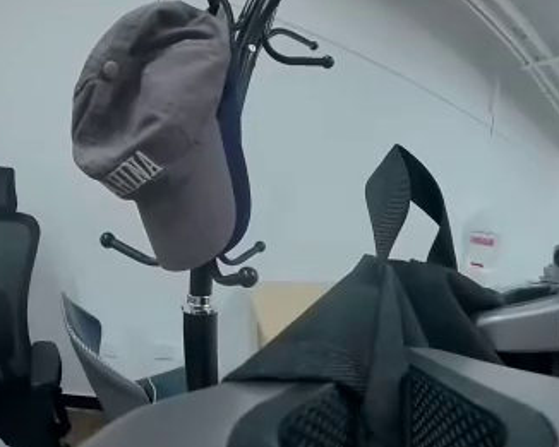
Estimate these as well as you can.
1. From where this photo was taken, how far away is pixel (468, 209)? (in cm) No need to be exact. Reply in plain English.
Pixel (468, 209) is at a depth of 171 cm.
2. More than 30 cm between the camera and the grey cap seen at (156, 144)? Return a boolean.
False
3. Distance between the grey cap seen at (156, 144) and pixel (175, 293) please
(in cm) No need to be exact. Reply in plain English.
Between the grey cap seen at (156, 144) and pixel (175, 293), the distance is 120 cm.
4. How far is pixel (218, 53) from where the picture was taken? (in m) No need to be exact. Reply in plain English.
The depth of pixel (218, 53) is 0.24 m.
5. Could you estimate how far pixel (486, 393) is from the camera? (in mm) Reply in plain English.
Pixel (486, 393) sits 51 mm from the camera.
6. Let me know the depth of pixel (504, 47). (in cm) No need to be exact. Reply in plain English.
The range from the camera to pixel (504, 47) is 165 cm.
